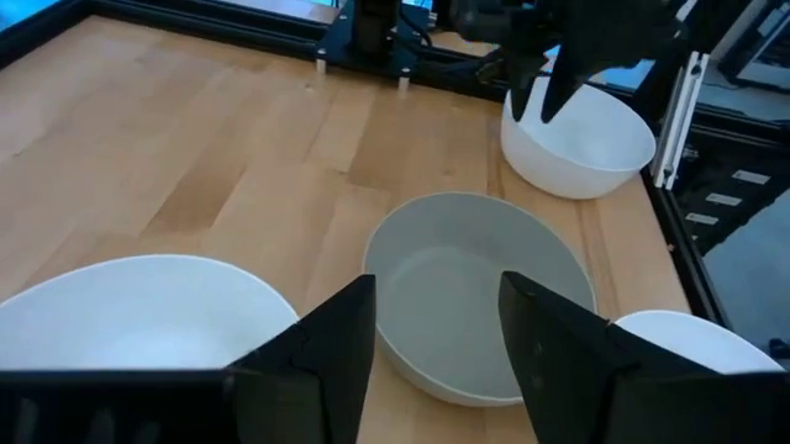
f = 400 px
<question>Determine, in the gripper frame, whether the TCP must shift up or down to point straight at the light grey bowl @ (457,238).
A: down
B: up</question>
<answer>A</answer>
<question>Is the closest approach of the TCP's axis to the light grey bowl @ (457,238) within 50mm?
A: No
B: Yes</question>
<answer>A</answer>
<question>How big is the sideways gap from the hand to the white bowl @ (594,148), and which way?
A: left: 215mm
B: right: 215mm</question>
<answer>B</answer>
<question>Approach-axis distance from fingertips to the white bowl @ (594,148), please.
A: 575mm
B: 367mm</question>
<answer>B</answer>
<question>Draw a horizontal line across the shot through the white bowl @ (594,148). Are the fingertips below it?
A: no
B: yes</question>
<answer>B</answer>
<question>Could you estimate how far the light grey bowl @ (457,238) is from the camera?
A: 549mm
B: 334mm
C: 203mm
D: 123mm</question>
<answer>B</answer>
